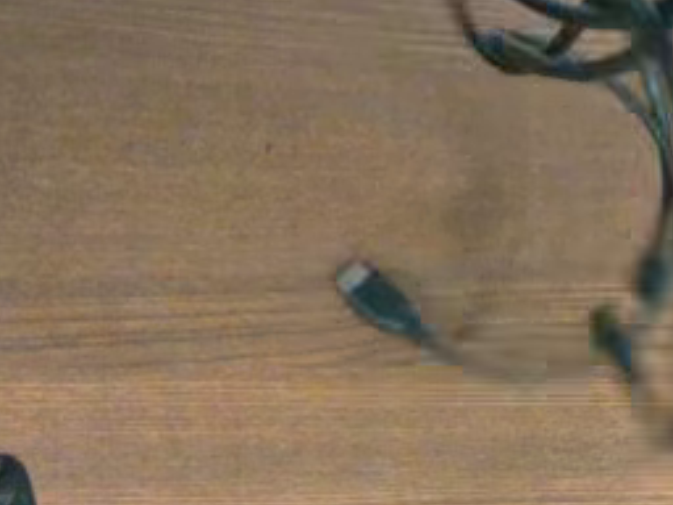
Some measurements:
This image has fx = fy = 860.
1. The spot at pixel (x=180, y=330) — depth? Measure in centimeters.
Around 40.6 cm.
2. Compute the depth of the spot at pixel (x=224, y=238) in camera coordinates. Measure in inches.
Around 16.6 in.
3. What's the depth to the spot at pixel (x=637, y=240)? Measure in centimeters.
Around 43.0 cm.
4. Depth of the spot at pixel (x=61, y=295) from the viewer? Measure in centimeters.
Around 40.9 cm.
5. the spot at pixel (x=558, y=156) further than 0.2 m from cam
Yes.
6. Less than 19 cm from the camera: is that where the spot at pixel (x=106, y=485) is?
No.
